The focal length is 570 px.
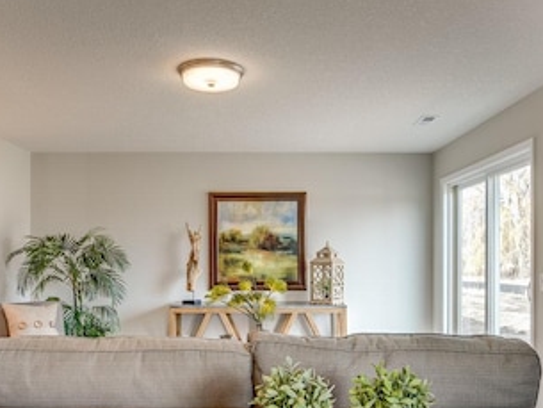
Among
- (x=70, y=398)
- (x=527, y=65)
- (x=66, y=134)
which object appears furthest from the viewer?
(x=66, y=134)

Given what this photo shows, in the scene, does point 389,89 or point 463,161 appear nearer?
point 389,89

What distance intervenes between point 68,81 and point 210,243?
2614 millimetres

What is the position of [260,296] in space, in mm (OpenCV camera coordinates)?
(-69, 579, 3469)

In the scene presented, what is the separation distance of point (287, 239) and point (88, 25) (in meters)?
3.48

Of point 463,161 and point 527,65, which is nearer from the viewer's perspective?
point 527,65

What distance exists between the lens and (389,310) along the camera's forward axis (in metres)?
5.78

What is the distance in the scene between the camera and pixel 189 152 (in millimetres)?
5833

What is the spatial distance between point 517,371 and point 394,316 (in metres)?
4.28

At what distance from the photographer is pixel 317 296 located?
5503mm

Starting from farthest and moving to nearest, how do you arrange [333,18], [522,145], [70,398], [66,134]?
[66,134] → [522,145] → [333,18] → [70,398]

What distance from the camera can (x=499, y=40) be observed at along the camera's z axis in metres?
3.00

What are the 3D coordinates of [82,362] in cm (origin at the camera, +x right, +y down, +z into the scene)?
(-54, 45, 156)

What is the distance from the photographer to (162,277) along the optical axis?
5.74 metres

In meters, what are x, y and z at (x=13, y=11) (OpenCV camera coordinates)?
(-1.15, -0.84, 2.56)

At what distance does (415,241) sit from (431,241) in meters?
0.16

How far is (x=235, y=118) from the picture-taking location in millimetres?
4504

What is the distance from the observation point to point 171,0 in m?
2.50

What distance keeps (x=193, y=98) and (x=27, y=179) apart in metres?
2.69

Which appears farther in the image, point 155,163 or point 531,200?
point 155,163

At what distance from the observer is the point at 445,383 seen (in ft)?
5.19

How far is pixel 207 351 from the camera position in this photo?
1.61 metres

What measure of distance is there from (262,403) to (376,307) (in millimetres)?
4634
